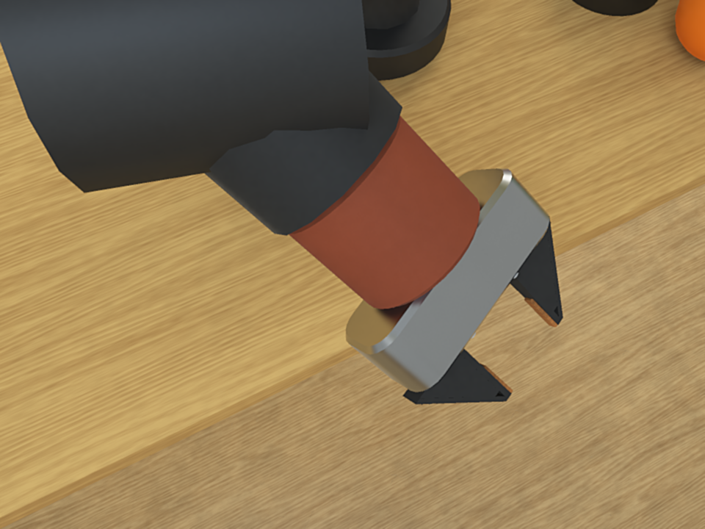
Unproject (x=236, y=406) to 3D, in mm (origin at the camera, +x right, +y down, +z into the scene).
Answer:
(-79, 98, 407)

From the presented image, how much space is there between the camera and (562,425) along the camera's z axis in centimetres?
127.2

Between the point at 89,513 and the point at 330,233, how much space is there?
1206mm

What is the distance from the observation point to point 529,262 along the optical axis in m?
0.29

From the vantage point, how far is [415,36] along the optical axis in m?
0.49

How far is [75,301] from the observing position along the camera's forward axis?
424 millimetres

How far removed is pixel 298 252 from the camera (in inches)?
17.43

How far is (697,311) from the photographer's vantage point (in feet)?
4.54

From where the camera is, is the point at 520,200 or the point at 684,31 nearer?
the point at 520,200

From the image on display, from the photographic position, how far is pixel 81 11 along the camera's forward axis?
17.2 cm

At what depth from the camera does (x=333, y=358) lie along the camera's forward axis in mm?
419

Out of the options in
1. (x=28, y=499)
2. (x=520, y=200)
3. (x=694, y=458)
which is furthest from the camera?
(x=694, y=458)

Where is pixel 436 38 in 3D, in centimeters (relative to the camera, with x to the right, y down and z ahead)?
(7.0, -18.9, 49.4)

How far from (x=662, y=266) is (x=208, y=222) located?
130.4cm

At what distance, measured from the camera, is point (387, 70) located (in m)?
0.50

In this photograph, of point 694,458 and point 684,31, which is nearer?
point 684,31

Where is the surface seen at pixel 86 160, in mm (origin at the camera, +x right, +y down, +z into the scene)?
(-88, -34, 196)

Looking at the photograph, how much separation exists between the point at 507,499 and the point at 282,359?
97.2cm

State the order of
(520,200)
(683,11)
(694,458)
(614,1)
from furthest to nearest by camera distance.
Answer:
(694,458) → (614,1) → (683,11) → (520,200)

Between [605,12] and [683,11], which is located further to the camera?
[605,12]

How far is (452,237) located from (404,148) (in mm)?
40

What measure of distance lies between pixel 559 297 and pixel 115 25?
0.762 feet

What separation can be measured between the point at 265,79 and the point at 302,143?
0.03m
